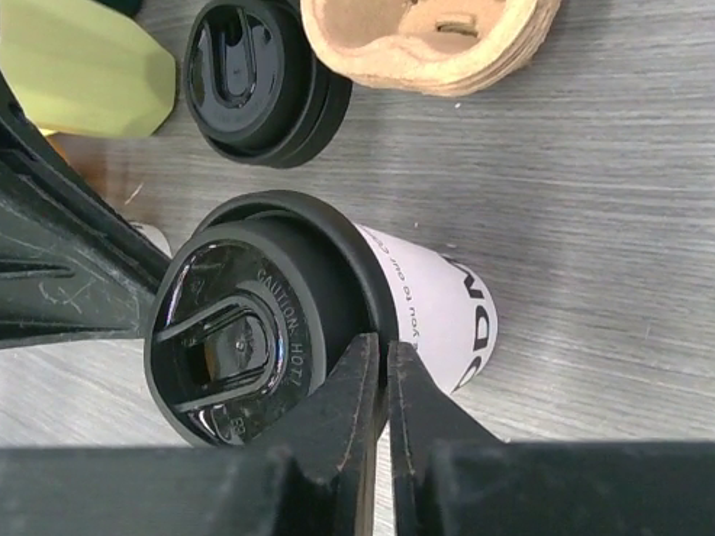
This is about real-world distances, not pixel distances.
est. distance the spot at pixel [23, 494] to the spot at pixel [482, 306]: 21.2 centimeters
est. distance the spot at pixel [460, 226] to the spot at pixel [535, 68]: 7.5 centimeters
est. distance the spot at pixel [131, 100] to the spot at pixel [253, 232]: 24.2 centimeters
proximity winner the spot at pixel [460, 226] vs the spot at pixel [23, 494]: the spot at pixel [23, 494]
camera range to the spot at pixel [670, 310]: 20.4 centimeters
farther target (the spot at pixel [482, 306], the spot at pixel [131, 100]): the spot at pixel [131, 100]
